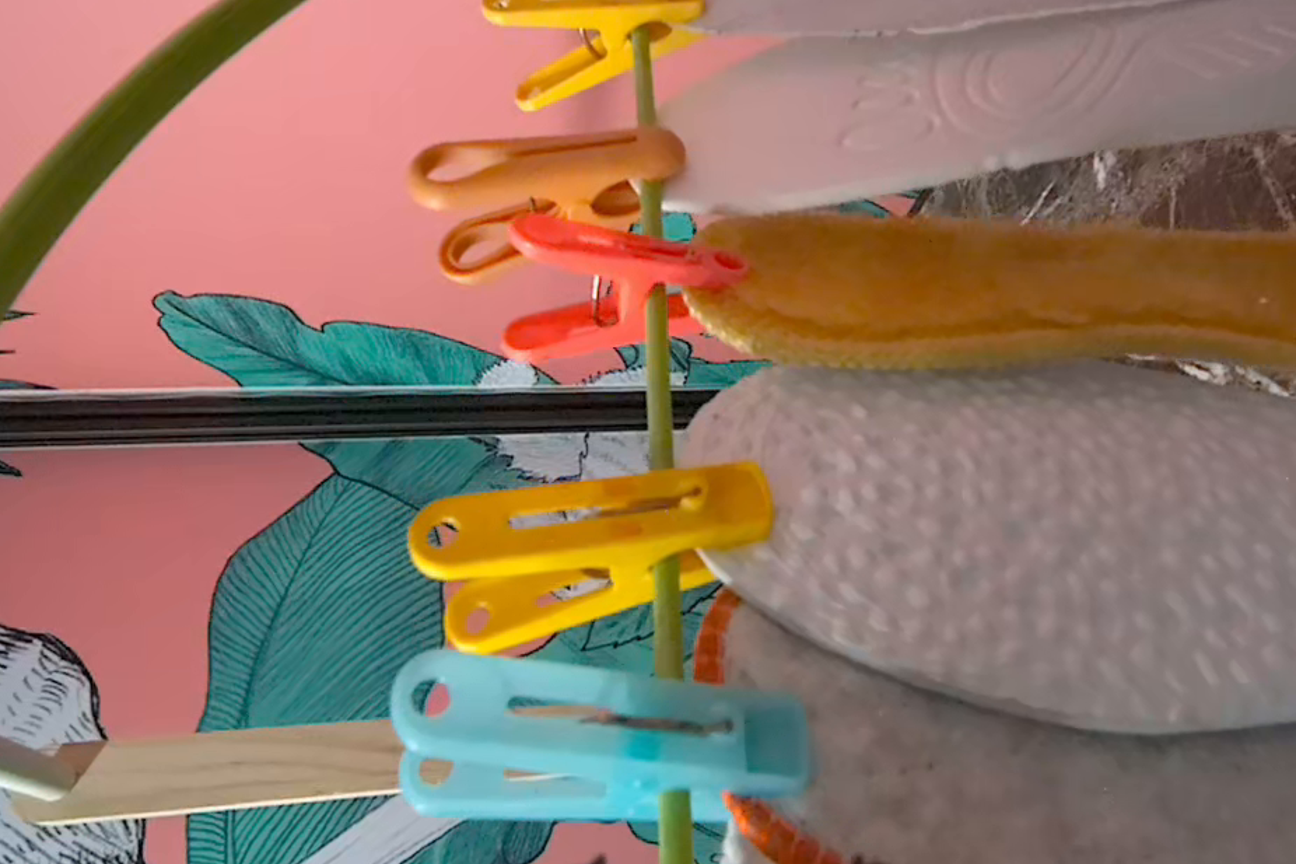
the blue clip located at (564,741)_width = 0.8 inches
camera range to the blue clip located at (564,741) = 4.7 inches
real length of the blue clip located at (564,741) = 2.2 inches
